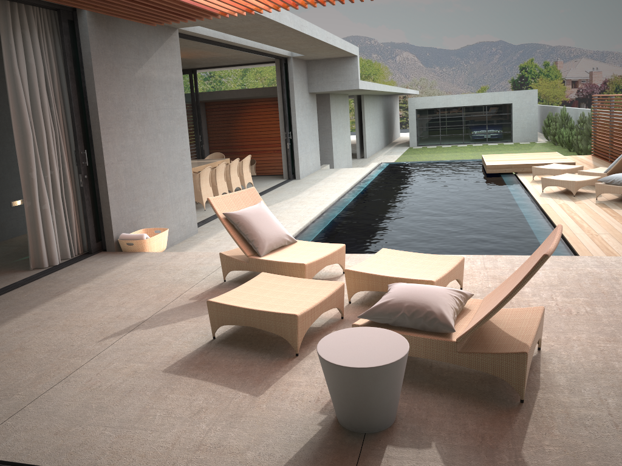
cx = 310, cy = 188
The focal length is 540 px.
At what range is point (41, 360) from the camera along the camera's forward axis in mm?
3754

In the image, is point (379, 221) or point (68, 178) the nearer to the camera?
point (68, 178)

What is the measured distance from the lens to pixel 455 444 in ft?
8.35

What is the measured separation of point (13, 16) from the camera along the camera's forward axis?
5.77 metres

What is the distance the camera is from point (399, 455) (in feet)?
8.16

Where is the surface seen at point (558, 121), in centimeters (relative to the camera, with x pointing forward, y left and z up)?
(2436, -1123, 304)

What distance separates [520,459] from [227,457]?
1.35 m

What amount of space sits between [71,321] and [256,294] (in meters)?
1.67

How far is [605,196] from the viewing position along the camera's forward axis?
378 inches

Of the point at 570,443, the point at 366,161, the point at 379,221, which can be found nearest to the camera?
the point at 570,443

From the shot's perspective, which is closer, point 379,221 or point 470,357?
point 470,357

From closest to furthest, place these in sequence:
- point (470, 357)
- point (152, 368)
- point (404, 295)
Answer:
point (470, 357), point (404, 295), point (152, 368)

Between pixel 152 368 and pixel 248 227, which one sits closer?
pixel 152 368

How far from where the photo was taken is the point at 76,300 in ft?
16.3

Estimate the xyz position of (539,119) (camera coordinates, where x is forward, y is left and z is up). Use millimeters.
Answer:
(35222, -14966, 4477)

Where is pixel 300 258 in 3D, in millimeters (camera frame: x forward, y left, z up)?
(4879, 97, -639)

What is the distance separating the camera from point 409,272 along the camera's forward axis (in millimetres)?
4267

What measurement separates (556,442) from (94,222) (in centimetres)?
572

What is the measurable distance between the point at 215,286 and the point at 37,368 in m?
1.76

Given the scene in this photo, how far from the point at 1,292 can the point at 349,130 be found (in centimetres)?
1713

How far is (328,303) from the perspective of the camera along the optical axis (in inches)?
152

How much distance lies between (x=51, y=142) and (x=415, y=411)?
16.9ft

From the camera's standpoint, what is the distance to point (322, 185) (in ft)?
43.5
